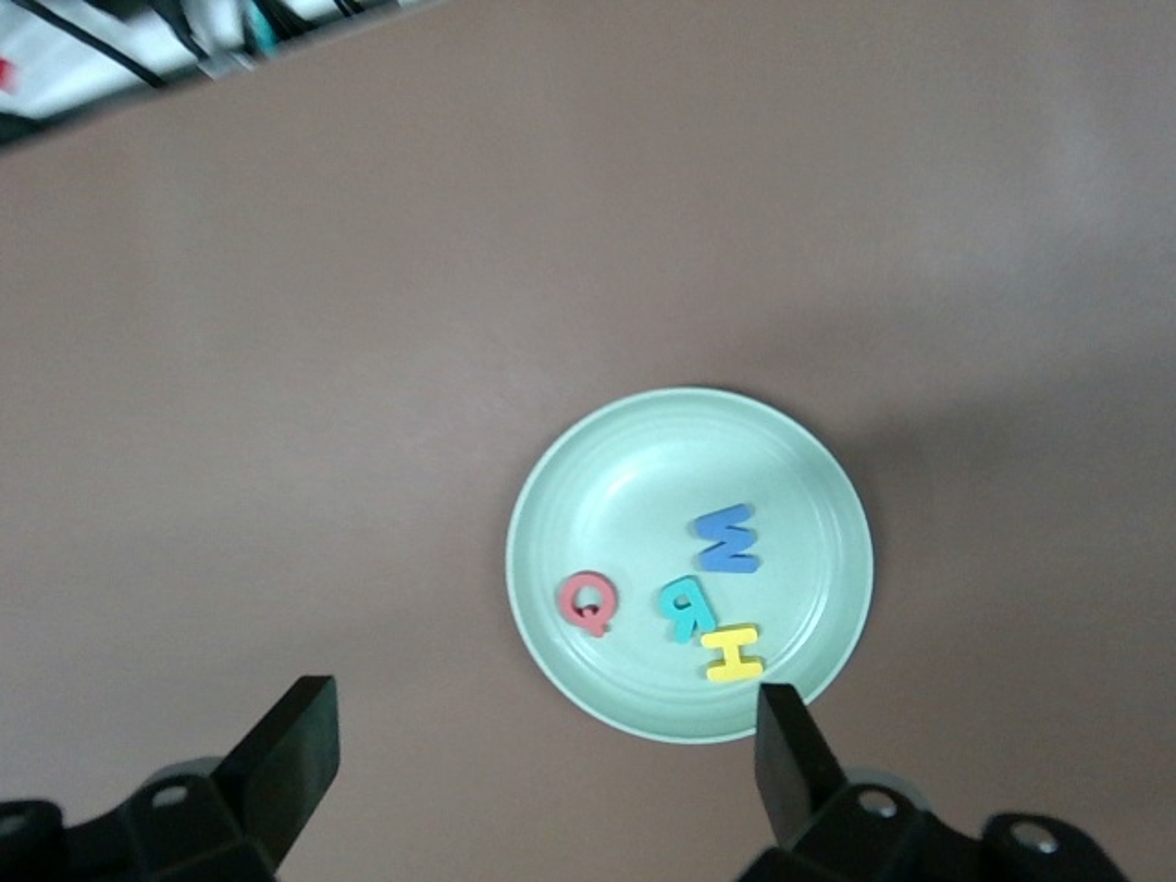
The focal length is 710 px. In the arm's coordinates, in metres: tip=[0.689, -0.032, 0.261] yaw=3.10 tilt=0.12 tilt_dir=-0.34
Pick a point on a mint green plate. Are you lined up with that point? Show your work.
Mint green plate: pixel (610, 504)
Spot straight below the gripper: (628, 532)
Offset right in the picture ~ -0.010 m
Offset up in the picture ~ 0.017 m
Picture right, in the arm's axes = (cos(yaw), sin(yaw)) = (cos(3.10), sin(3.10)) = (-0.999, 0.042)
Picture up, in the arm's axes = (-sin(yaw), cos(yaw)) = (-0.042, -0.999)
Move = offset right * picture right + offset up * picture up = -0.010 * (-0.999, 0.042) + 0.017 * (-0.042, -0.999) = (0.009, -0.017) m
New position = tip + move = (0.689, -0.032) + (0.009, -0.017) = (0.698, -0.049) m
Length of the move = sqrt(0.009**2 + (-0.017)**2) = 0.019 m
Lined up (within 0.02 m)? 0.019 < 0.02, so yes
